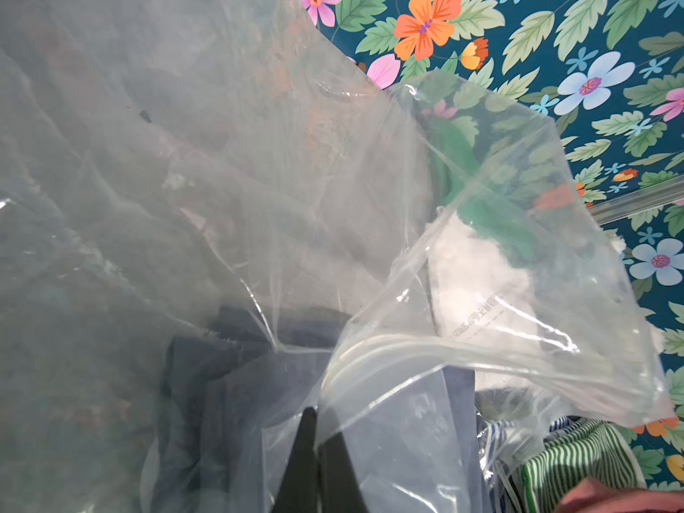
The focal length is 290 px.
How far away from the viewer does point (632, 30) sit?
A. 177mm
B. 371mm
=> B.
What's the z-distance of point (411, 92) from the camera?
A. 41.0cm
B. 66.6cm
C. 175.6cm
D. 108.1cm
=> A.
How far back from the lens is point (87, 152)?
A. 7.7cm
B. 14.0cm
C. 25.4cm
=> B.
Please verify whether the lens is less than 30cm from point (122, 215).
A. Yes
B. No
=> A.
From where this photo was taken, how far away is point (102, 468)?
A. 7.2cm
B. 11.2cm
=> B.
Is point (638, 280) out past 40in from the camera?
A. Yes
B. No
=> B.
